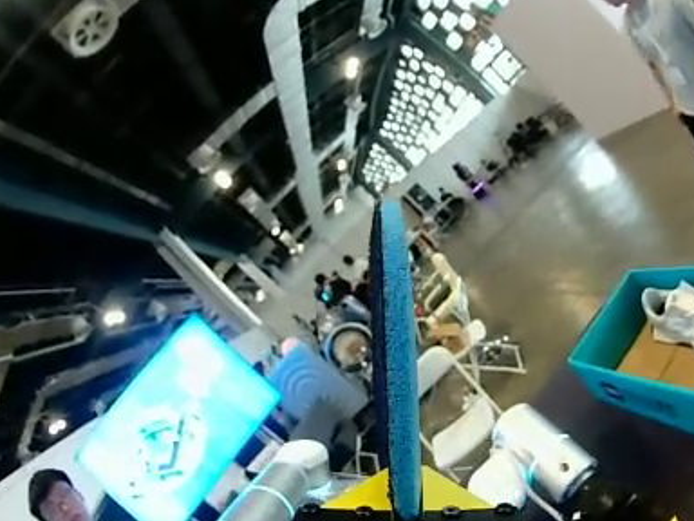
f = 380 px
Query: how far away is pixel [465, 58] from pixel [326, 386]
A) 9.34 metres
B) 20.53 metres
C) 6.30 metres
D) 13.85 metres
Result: C
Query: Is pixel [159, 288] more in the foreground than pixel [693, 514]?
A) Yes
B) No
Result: B
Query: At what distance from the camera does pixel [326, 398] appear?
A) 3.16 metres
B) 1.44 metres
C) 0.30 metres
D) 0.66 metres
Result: A
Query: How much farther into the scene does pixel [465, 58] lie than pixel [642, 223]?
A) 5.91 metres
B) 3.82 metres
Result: B
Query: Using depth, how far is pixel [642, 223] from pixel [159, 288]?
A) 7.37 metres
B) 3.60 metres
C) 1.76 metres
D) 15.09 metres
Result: A
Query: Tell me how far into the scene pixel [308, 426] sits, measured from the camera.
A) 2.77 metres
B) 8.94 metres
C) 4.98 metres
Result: A
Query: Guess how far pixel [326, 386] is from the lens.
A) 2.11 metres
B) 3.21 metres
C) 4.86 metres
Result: B
